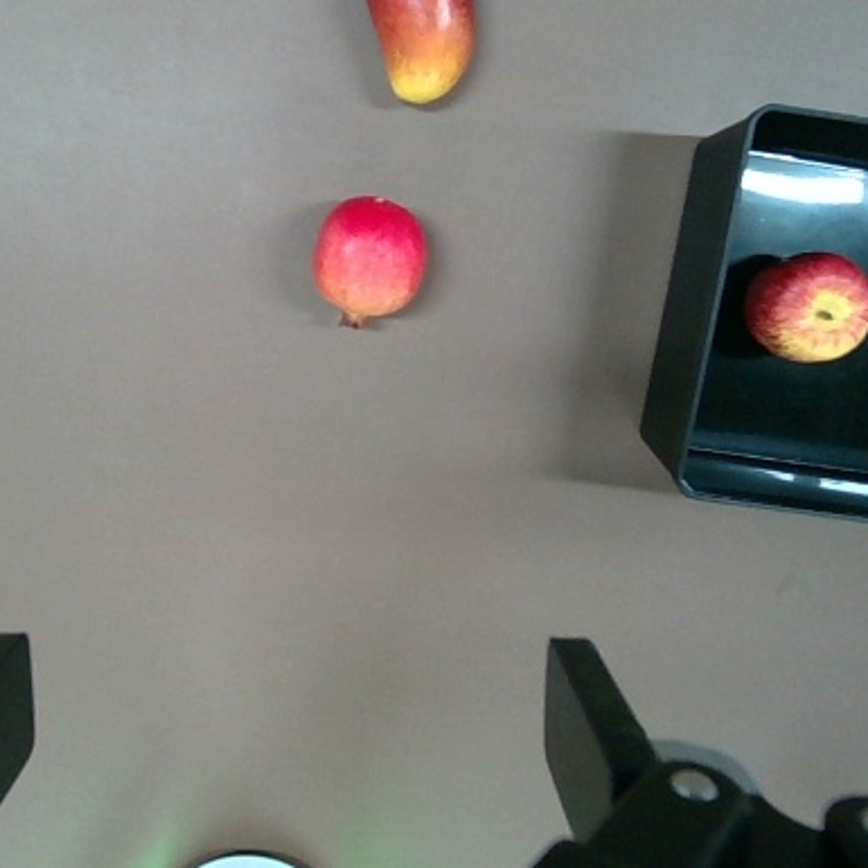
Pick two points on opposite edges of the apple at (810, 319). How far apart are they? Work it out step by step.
Real size ≈ 7.1 cm
Edge pixels: (810, 253), (810, 361)
Size in the image = 361 − 253 = 108 px
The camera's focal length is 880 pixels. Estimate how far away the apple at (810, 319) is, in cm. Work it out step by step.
Depth = focal length × real size ÷ size in the image = 880 × 7.1 ÷ 108 = 57.9 cm
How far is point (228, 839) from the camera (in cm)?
70.0
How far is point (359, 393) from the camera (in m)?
0.639
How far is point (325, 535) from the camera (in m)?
0.657
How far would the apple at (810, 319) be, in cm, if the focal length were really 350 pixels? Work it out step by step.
Depth = focal length × real size ÷ size in the image = 350 × 7.1 ÷ 108 = 23.0 cm
